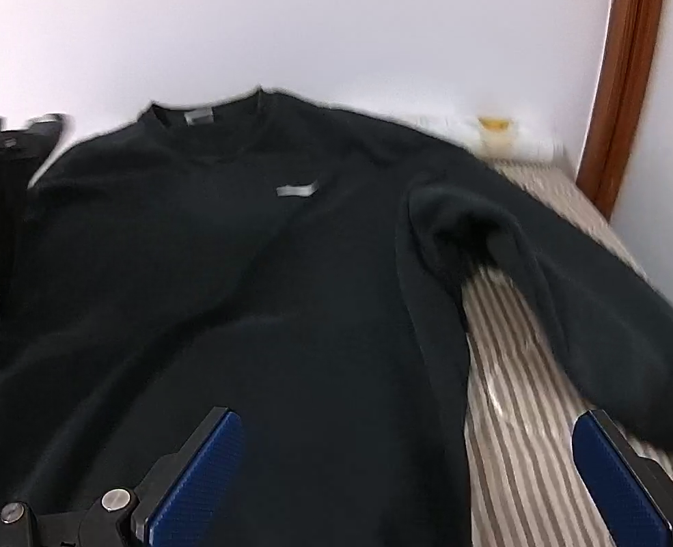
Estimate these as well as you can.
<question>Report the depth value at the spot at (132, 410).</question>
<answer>around 22 cm</answer>
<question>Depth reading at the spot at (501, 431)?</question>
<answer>around 23 cm</answer>
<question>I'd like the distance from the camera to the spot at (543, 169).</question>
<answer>around 50 cm</answer>
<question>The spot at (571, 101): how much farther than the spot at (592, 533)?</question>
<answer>around 33 cm</answer>
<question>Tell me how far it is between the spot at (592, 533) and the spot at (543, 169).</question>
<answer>around 46 cm</answer>
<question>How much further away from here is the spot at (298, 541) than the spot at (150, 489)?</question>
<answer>around 10 cm</answer>
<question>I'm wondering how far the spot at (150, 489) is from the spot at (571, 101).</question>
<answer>around 63 cm</answer>
